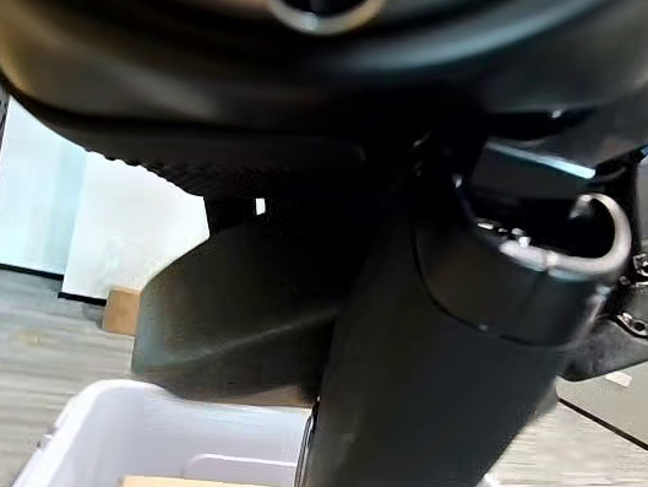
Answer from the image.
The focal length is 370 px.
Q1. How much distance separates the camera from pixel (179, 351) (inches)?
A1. 3.3 inches

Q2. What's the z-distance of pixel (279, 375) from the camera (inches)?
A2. 3.2 inches

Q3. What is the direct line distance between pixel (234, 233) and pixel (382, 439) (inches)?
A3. 2.3 inches

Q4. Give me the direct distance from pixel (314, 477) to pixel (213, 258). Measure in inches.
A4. 2.3 inches

